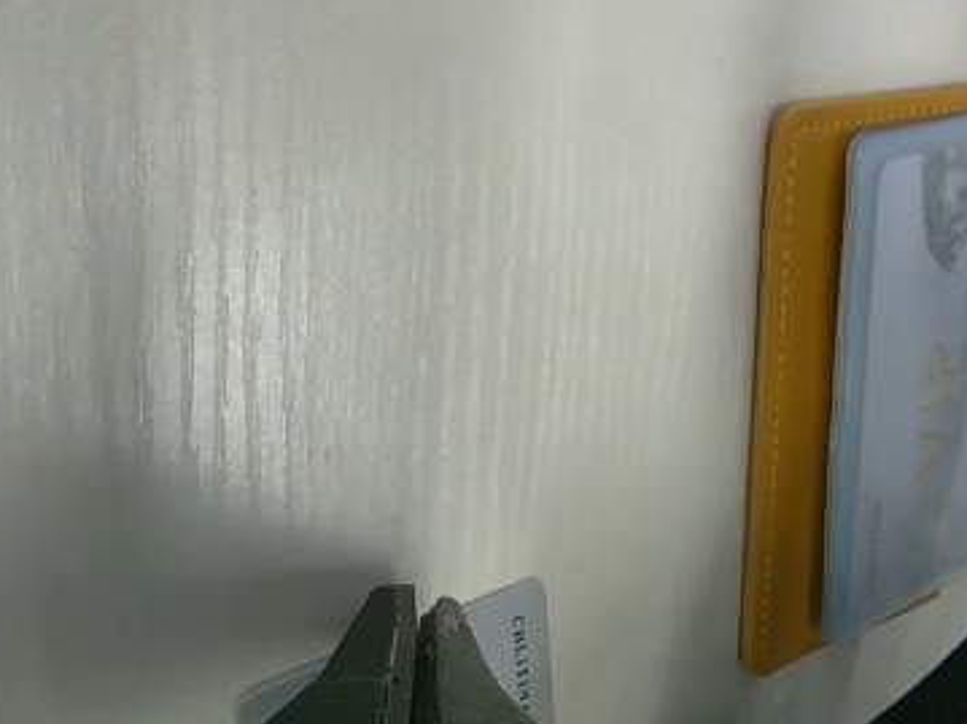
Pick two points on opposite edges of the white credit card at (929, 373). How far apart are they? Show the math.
Physical size: about 9.2 cm
Endpoints: (910, 602), (950, 122)
Apparent size = sqrt((950 - 910)^2 + (602 - 122)^2) = 482 px
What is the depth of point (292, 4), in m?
0.12
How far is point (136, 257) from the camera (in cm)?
11.7
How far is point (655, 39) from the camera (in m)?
0.15
